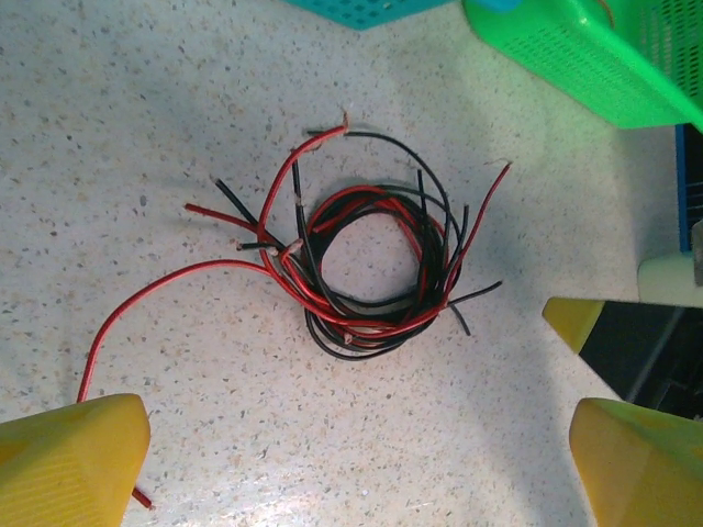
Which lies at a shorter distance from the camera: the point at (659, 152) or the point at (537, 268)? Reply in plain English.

Of the point at (659, 152) and the point at (537, 268), the camera is closer to the point at (537, 268).

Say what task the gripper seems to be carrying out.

The gripper seems to be positioned to pick up a coil of wires from the speckled surface.

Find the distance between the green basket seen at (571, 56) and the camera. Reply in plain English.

The depth of the green basket seen at (571, 56) is 357 millimetres.

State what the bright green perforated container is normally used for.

Holding or storing items

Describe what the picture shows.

A loose coil of red and black wires lies on a pale speckled surface between yellow gripper fingers, with teal and green perforated containers near the top edge.

